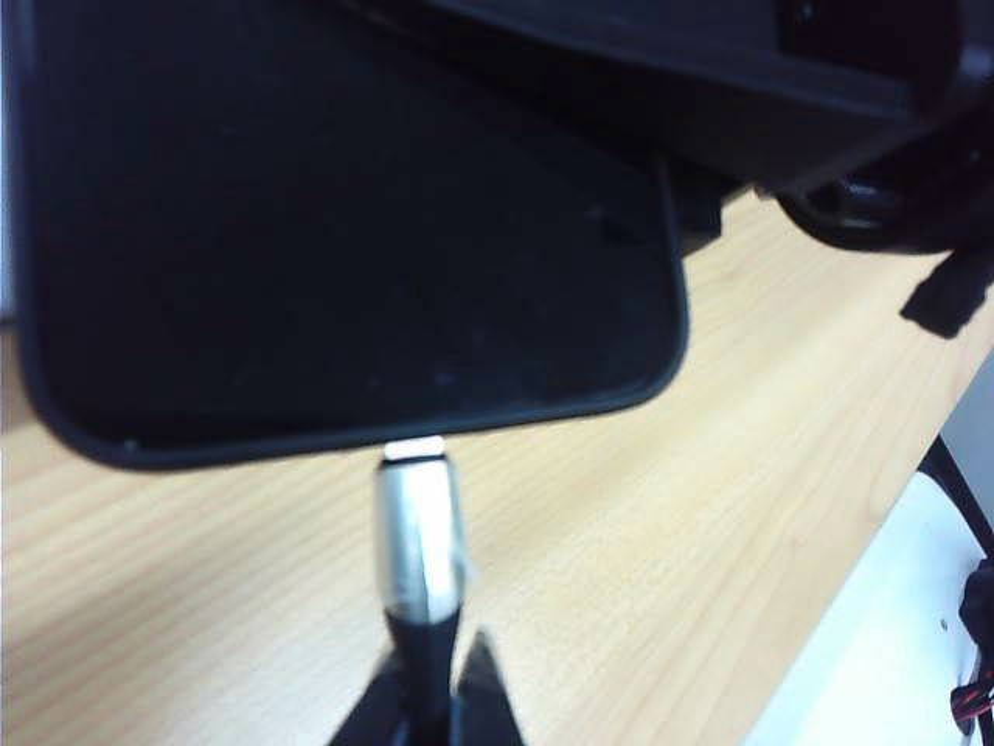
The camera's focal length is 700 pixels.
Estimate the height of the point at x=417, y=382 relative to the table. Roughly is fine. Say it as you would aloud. four inches
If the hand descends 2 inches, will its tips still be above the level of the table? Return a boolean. true
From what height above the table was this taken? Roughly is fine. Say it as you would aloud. seven inches
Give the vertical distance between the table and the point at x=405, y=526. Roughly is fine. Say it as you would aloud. four inches
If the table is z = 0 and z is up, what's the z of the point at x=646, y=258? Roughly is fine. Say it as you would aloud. four inches
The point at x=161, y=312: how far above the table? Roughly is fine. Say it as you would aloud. four inches
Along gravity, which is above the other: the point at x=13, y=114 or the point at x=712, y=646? the point at x=13, y=114
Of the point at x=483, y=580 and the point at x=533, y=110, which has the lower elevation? the point at x=483, y=580
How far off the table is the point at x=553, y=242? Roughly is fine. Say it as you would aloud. four inches
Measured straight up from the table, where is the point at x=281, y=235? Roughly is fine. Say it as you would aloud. four inches
